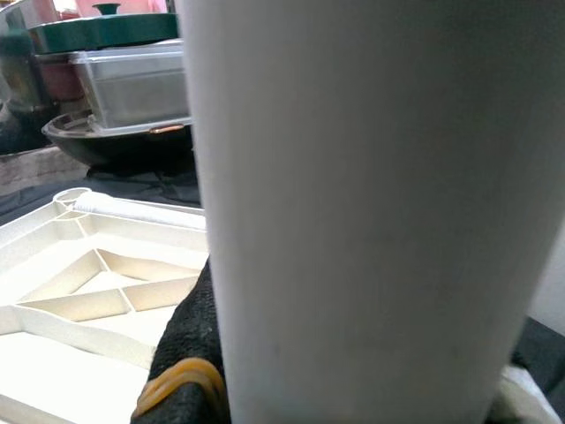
**How far into the scene is the spot at pixel (398, 329), counting from the camera?
[a] 20.8 centimetres
[b] 5.1 centimetres
[c] 13.0 centimetres
[d] 8.2 centimetres**
b

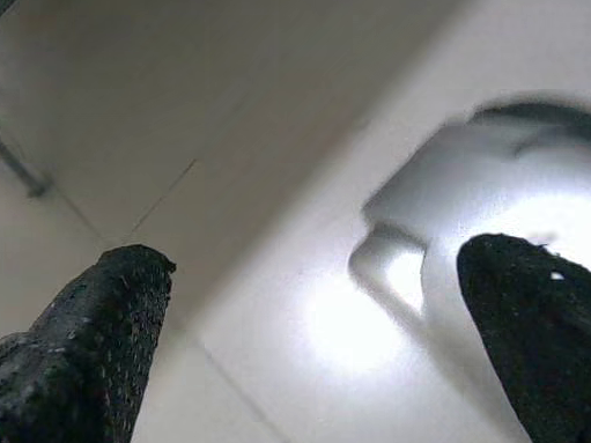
**How far into the scene is the spot at pixel (112, 378), counting from the camera?
[a] 4.0 centimetres
[b] 18.0 centimetres
[c] 6.6 centimetres
[d] 10.9 centimetres**
c

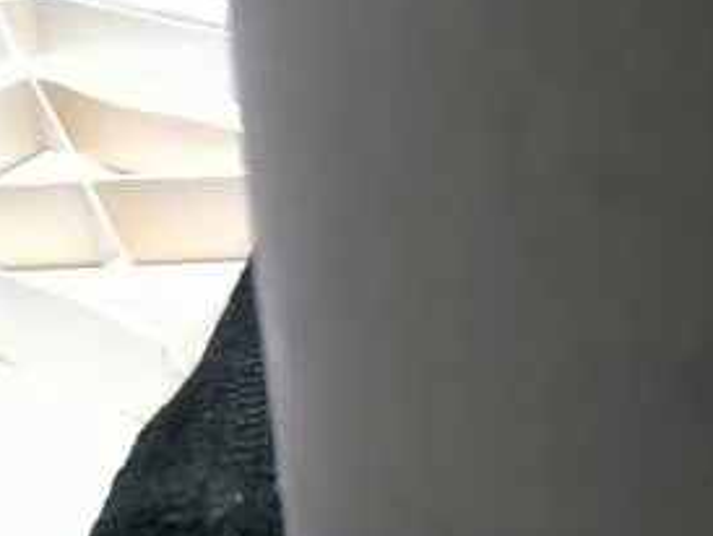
**How far into the scene is the spot at pixel (644, 521), counting from the camera?
[a] 10.2 centimetres
[b] 5.7 centimetres**
b

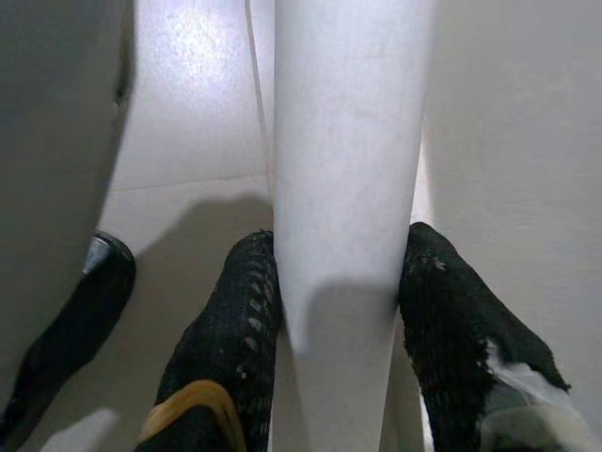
**How far into the scene is the spot at pixel (181, 184), counting from the camera?
[a] 35.5 centimetres
[b] 16.7 centimetres
[c] 51.8 centimetres
[d] 24.4 centimetres**
c

